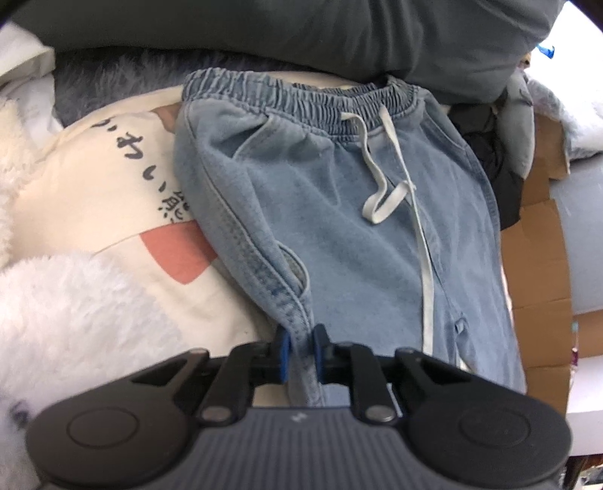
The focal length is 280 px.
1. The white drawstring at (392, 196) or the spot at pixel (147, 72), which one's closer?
the spot at pixel (147, 72)
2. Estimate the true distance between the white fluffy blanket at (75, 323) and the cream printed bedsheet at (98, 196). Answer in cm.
approximately 7.9 cm
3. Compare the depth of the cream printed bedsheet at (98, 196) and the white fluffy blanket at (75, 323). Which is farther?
the cream printed bedsheet
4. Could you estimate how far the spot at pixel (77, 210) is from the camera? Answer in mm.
approximately 111 mm
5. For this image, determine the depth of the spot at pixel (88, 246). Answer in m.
approximately 0.115 m
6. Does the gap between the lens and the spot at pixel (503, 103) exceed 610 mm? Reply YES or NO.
NO
